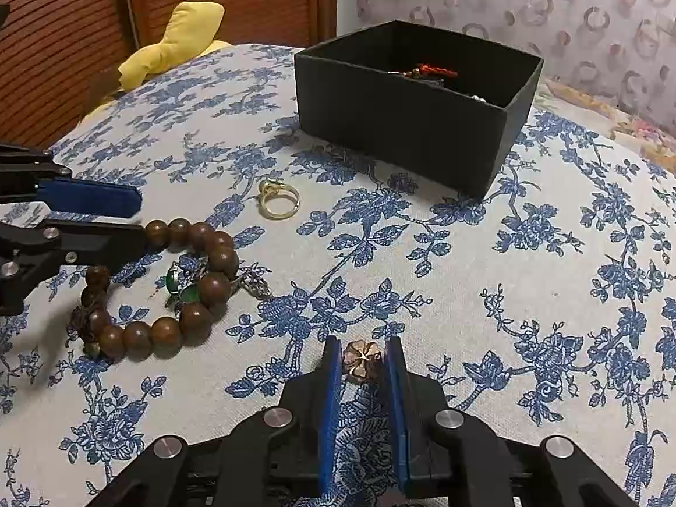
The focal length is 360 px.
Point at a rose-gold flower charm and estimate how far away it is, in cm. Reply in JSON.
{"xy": [363, 355], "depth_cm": 12.6}
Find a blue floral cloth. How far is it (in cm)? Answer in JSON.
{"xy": [595, 303], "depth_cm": 14.5}
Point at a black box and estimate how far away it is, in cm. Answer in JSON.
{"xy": [450, 137], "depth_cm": 17.0}
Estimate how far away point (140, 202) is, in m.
0.17
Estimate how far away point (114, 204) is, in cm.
15.6
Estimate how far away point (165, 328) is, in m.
0.12
